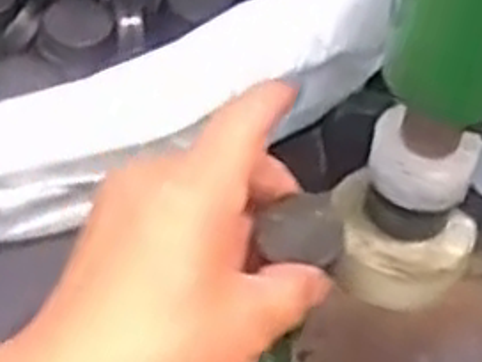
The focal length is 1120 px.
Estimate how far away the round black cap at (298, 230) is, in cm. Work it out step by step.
Edge pixels: (253, 231), (343, 231)
Physical span ≈ 3.3 cm
Span in pixels = 343 - 253 = 90 px
Distance from the camera = focal length · physical span / span in pixels = 1120 · 3.3 / 90 = 41.1 cm
